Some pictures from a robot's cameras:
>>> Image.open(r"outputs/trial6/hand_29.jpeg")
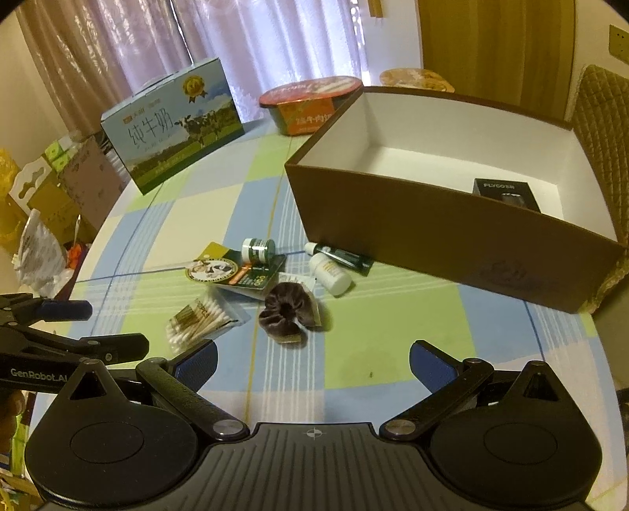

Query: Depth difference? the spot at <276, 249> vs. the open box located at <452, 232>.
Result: Approx. 13.4 centimeters
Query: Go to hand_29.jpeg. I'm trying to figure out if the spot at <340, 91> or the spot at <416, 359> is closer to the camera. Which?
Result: The spot at <416, 359>
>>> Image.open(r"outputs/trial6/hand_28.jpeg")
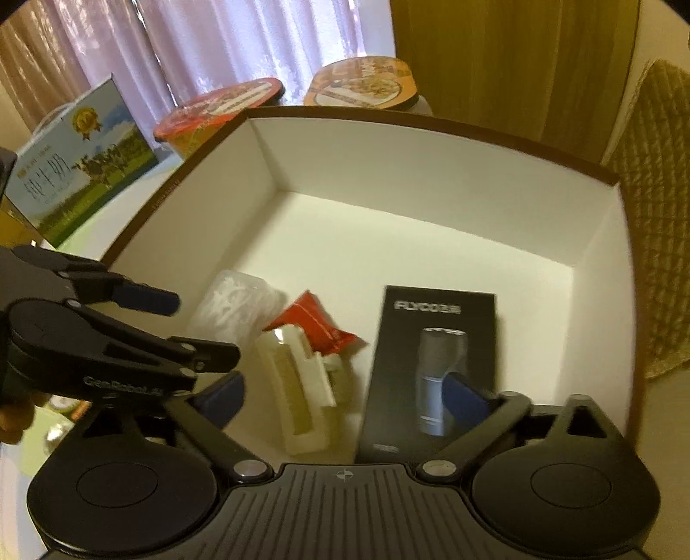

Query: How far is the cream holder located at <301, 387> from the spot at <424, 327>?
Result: Approx. 8.8 centimeters
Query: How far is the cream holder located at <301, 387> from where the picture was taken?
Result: Approx. 20.3 centimeters
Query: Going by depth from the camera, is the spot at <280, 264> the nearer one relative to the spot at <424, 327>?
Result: No
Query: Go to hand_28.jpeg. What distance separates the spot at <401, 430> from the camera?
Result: Approx. 17.0 centimeters
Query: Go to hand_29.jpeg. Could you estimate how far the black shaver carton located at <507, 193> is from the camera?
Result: Approx. 28.7 centimeters
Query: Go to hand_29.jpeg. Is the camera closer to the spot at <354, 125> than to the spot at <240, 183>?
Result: Yes
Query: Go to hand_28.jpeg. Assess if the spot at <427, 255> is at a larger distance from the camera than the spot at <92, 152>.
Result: No
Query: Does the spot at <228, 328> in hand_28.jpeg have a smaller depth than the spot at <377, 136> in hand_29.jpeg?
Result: Yes
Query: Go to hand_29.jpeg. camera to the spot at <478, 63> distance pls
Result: Approx. 49.3 centimeters
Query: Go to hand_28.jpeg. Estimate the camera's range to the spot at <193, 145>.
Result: Approx. 36.9 centimeters
